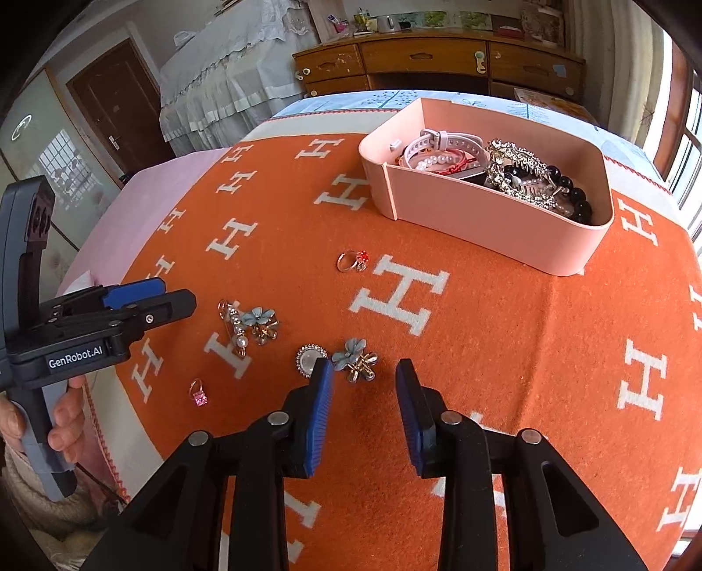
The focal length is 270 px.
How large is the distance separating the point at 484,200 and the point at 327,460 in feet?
0.528

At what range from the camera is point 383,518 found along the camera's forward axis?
0.323 feet

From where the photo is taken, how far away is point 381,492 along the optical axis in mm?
106

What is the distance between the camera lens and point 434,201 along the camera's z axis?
15.3 cm

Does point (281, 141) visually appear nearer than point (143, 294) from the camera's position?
No

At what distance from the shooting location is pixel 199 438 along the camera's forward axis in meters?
0.061

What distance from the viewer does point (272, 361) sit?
155 mm

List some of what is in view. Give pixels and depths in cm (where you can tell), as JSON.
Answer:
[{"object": "pearl pin", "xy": [235, 327], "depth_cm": 17.0}, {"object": "blue flower brooch", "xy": [261, 323], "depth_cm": 15.7}, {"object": "pink box", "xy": [518, 229], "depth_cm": 12.9}, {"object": "pink-stone ring", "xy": [198, 394]}, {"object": "round pearl brooch", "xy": [309, 358]}, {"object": "red-stone ring", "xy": [353, 262]}]

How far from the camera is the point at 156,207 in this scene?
0.669 meters

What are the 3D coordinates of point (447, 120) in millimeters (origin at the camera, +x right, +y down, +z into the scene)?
(82, -175, 207)

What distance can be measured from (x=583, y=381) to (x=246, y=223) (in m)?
0.290

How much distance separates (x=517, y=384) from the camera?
115mm

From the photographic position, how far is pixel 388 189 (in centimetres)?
16.4

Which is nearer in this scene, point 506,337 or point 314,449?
point 314,449

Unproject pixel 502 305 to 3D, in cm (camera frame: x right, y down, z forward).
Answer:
(7.9, 0.2, 13.8)

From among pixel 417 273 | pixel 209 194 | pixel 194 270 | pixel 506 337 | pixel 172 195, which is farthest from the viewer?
pixel 172 195

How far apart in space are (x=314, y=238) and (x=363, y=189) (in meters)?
0.062

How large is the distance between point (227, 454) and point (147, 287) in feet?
0.609
